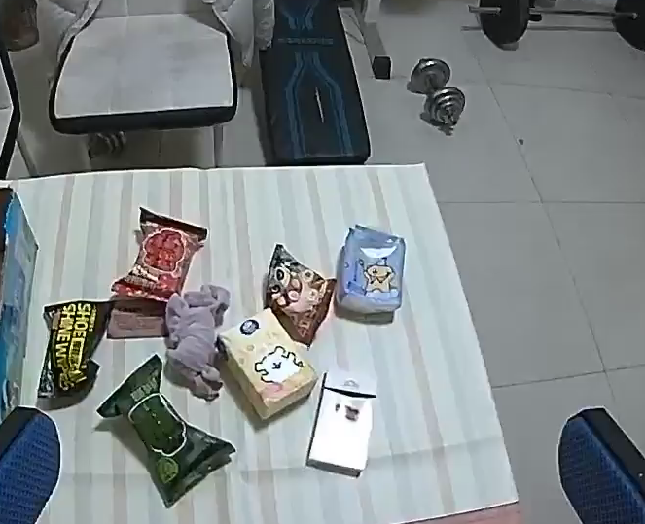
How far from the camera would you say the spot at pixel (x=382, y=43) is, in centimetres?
209.3
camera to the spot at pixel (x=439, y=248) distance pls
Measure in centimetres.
73.8
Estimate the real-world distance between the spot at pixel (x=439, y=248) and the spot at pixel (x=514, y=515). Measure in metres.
0.336
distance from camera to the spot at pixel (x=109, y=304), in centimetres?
61.8
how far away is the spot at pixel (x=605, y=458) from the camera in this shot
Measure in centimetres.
9.4
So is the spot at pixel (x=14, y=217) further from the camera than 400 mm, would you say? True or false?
True.
